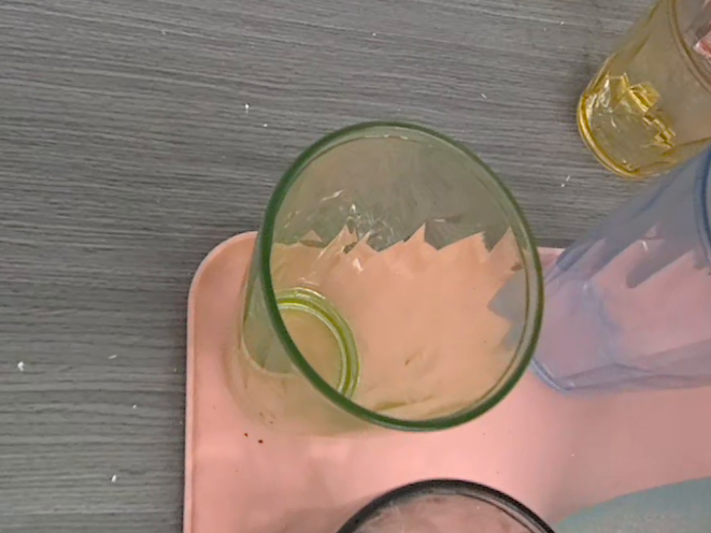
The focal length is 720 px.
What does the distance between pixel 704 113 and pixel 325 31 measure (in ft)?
0.628

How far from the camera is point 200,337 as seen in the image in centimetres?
31.6

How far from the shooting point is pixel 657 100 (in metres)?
0.372

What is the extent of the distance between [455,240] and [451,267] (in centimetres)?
1.1

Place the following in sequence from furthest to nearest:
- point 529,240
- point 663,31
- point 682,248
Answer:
1. point 663,31
2. point 682,248
3. point 529,240

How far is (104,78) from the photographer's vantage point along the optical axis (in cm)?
33.8

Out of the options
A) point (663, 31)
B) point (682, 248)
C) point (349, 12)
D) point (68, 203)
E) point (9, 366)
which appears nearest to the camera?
point (682, 248)

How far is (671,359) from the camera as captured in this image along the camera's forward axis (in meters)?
0.282

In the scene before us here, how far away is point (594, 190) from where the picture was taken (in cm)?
41.9

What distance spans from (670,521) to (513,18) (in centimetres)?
28.3

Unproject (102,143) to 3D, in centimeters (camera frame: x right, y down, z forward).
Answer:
(-12.0, -5.5, 32.8)

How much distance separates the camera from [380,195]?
244 millimetres

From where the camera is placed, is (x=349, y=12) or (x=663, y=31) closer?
(x=663, y=31)

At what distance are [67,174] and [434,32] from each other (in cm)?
21.7

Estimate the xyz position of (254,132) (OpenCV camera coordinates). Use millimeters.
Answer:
(-52, -64, 357)

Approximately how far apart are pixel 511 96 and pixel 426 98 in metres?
0.054

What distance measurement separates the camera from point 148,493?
29.4 cm

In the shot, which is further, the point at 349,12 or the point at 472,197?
the point at 349,12

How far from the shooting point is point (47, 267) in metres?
0.305

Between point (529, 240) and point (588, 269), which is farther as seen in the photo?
point (588, 269)

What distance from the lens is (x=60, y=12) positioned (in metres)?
0.340

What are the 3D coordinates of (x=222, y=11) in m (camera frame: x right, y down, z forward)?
(-0.071, -0.127, 0.370)

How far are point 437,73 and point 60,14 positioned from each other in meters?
0.202
